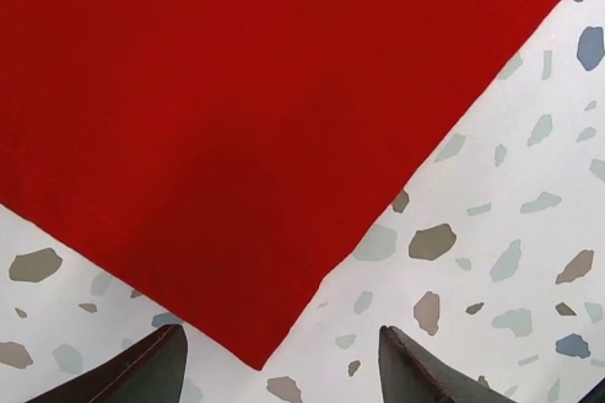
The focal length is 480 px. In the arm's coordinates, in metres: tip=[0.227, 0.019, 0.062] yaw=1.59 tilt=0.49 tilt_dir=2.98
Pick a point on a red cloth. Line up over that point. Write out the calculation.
Red cloth: pixel (208, 122)
Going straight down, the gripper lands at: (273, 267)
Gap right in the image: about -0.023 m
Gap up in the image: about 0.058 m
Image right, in the arm's axes = (cos(yaw), sin(yaw)) = (cos(1.59), sin(1.59)) = (-0.019, 1.000)
Image up, in the arm's axes = (-sin(yaw), cos(yaw)) = (-1.000, -0.019)
Move = gap right * image right + gap up * image up = -0.023 * (-0.019, 1.000) + 0.058 * (-1.000, -0.019) = (-0.058, -0.024) m
Target = tip + move = (0.227, 0.019) + (-0.058, -0.024) = (0.169, -0.005) m
Length of the move = sqrt((-0.058)^2 + (-0.024)^2) = 0.063 m
Already lined up (within 0.02 m)? 0.063 >= 0.02, so no
